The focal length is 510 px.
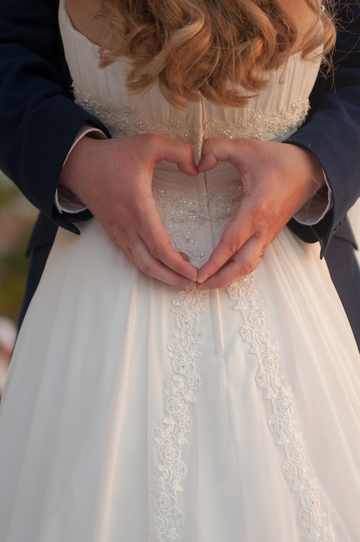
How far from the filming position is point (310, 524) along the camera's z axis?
70 cm

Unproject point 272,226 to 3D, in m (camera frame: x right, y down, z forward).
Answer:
(0.16, -0.08, 0.89)

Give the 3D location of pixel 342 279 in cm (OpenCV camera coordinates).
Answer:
(37, 2, 116)

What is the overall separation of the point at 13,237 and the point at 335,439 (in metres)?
8.53

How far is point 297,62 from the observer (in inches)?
37.4

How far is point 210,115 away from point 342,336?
0.48m

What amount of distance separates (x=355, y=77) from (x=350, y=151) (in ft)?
0.83

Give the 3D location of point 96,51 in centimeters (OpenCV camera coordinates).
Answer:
(-15, -39, 96)

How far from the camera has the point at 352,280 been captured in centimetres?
118

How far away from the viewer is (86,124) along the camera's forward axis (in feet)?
3.19

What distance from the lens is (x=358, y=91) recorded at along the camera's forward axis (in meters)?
1.06

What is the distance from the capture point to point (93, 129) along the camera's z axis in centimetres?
97

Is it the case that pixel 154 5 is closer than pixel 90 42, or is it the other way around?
pixel 154 5

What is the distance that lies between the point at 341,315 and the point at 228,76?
49 centimetres

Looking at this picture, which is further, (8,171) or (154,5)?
(8,171)

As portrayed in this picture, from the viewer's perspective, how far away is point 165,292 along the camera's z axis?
896 millimetres

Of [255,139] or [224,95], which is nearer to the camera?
[224,95]

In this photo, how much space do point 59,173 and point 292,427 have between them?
600 mm

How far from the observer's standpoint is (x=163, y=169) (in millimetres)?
992

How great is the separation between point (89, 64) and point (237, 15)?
1.07 ft

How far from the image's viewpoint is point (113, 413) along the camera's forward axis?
2.53ft
